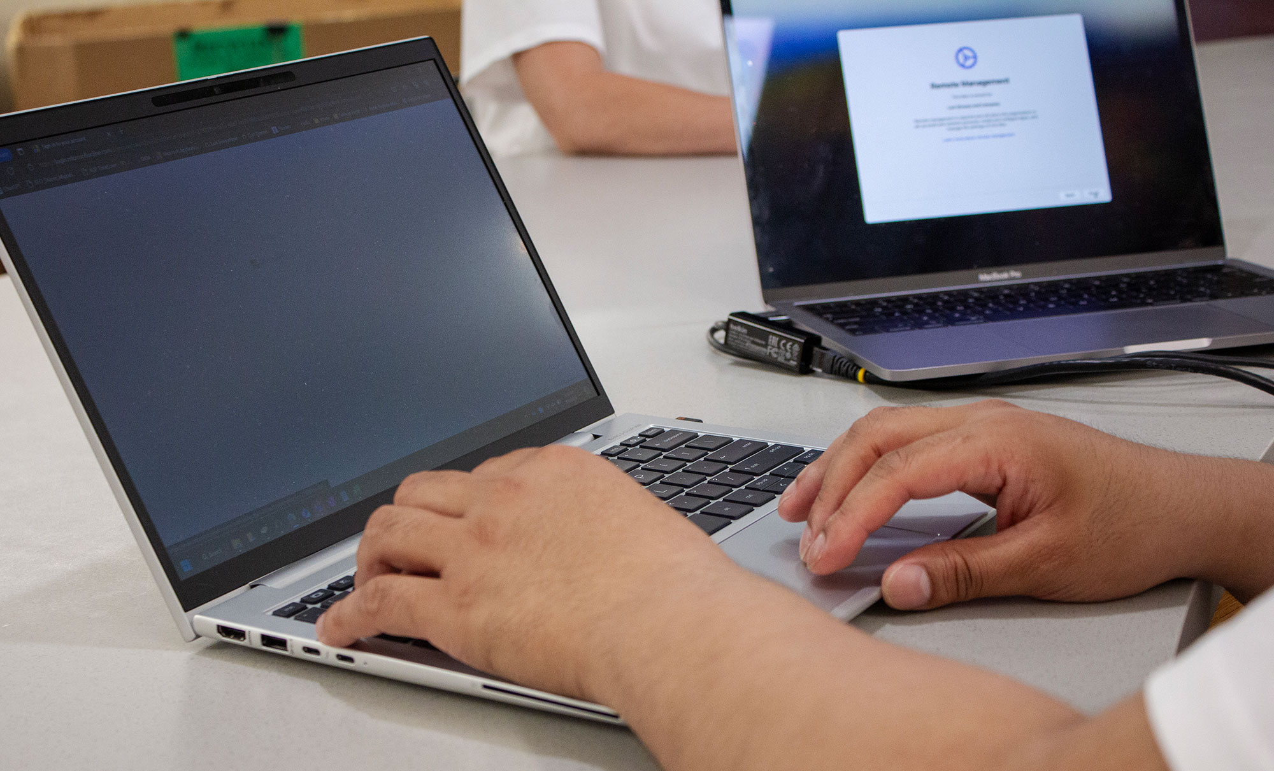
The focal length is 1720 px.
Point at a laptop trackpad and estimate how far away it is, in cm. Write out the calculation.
Position in the image: (1127, 327)
Edge pixels: (995, 330), (1267, 325)
Apparent size = √((1267 − 995)² + (330 − 325)²) = 272 px
Real size ≈ 14.0 cm
Distance = focal length × real size ÷ apparent size = 1720 × 14.0 ÷ 272 = 88.5 cm
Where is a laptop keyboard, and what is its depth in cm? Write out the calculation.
Position in the image: (667, 476)
Edge pixels: (274, 614), (820, 450)
Apparent size = √((820 − 274)² + (614 − 450)²) = 570 px
Real size ≈ 24.1 cm
Distance = focal length × real size ÷ apparent size = 1720 × 24.1 ÷ 570 = 72.7 cm
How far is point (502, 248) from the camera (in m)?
0.79
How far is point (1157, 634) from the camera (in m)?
0.62
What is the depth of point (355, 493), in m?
0.70
